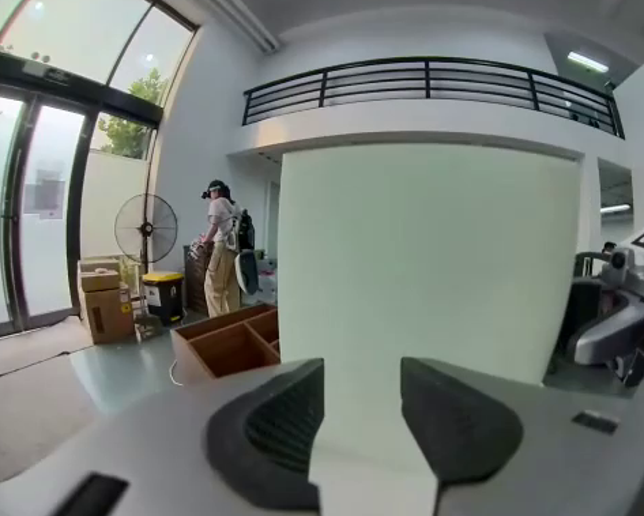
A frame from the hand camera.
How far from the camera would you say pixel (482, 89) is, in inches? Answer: Around 65.9 inches
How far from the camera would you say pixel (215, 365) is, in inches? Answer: Around 10.4 inches
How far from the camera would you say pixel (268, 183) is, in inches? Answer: Around 167.9 inches
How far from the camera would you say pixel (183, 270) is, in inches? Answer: Around 104.4 inches
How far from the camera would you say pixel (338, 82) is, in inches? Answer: Around 98.0 inches
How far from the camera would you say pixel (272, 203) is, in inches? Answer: Around 177.4 inches
